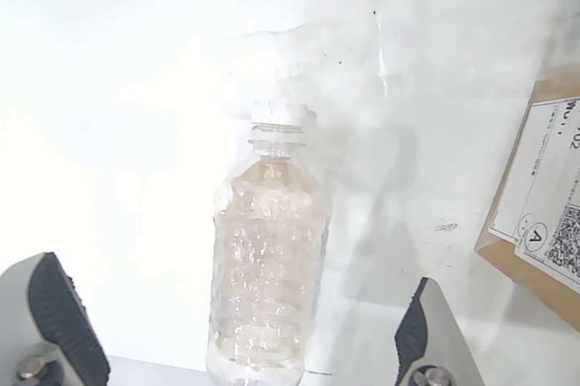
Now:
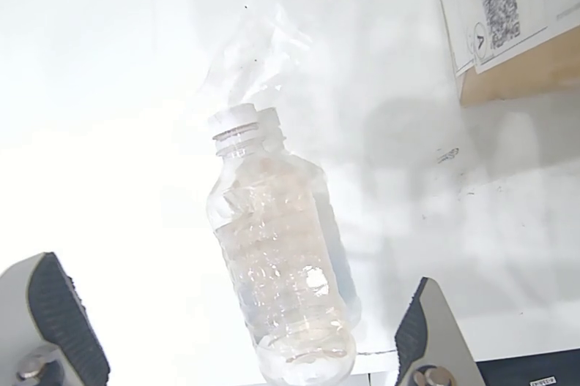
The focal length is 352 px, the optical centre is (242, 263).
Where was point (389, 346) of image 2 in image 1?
[324, 368]
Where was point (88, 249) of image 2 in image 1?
[46, 170]
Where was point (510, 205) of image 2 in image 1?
[471, 288]
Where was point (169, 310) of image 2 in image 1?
[119, 267]
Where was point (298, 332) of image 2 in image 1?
[259, 341]
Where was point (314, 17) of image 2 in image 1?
[394, 46]
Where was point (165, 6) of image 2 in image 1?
out of view
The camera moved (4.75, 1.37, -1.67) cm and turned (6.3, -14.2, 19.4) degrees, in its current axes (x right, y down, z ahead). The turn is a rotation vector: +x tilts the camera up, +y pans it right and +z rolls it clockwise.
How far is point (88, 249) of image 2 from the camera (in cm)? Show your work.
Same point in image 1: (46, 170)
Lens distortion: small
Without the rotation = (46, 170) rotated by (-6.3, 14.2, -19.4) degrees = (138, 265)
Shift in x = 138 − 88 = 50 px
Pixels from centre = 138 − 242 = -104 px
Depth = (focal length × move right − pixels from centre × move ahead) / shift = (352 × 4.75 − (-104) × (-1.67)) / 50 = (1672 − 173.68) / 50 = 1498.32 / 50 = 30.0 cm
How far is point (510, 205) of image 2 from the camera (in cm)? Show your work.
Same point in image 1: (471, 288)
Lens distortion: too large to triangulate
Depth by eye ≈ 20.8 cm
